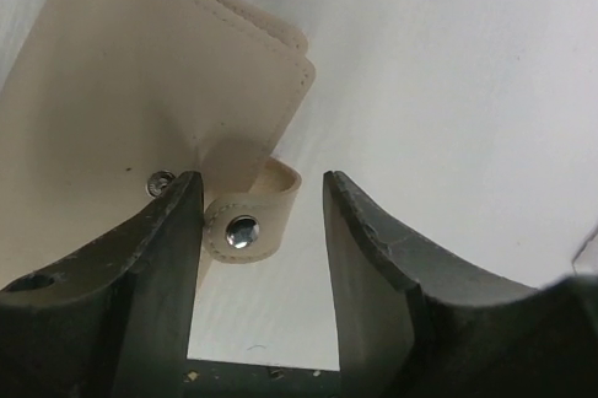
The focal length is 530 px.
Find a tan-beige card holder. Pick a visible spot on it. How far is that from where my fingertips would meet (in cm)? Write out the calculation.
Where the fingertips would meet: pixel (261, 181), depth ≈ 15.0 cm
Tan-beige card holder: pixel (160, 79), depth ≈ 14.4 cm
Forward = object depth - fingertip depth = 14.4 - 15.0 = -0.6 cm
Right of the fingertips ≈ -2.8 cm
Down from the fingertips ≈ -2.8 cm
Straight-line distance = √(forward² + right² + down²) = √((-0.6)² + (-2.8)² + (-2.8)²) = 4.0 cm
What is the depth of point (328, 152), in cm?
18.8
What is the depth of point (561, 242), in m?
0.256
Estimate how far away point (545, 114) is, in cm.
22.8
